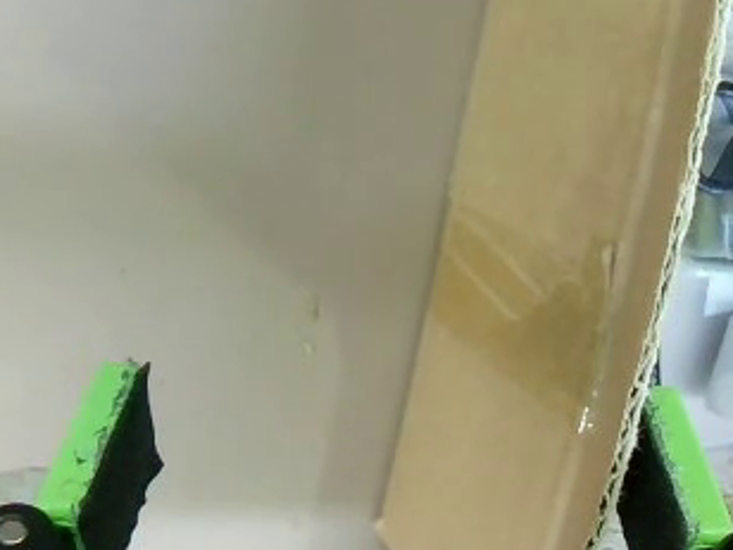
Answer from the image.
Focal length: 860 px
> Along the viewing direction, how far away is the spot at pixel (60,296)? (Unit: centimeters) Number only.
27.7
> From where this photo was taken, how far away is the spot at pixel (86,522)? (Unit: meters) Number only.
0.107
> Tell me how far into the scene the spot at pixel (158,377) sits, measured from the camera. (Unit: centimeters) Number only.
30.1
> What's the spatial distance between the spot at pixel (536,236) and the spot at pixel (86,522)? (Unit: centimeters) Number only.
19.9
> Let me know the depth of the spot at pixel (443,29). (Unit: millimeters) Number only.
310
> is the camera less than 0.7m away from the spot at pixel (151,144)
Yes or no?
Yes.
